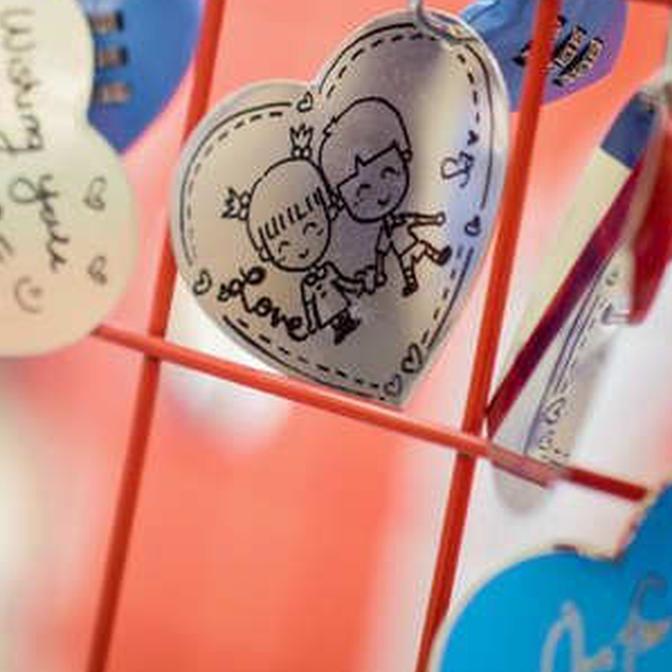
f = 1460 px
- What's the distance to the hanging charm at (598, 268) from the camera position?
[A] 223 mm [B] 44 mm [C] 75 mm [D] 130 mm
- A
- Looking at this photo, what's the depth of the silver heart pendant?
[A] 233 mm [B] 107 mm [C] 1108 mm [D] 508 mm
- A
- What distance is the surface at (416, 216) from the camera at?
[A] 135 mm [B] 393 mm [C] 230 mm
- C
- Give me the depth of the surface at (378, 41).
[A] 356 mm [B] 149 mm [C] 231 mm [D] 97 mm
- C
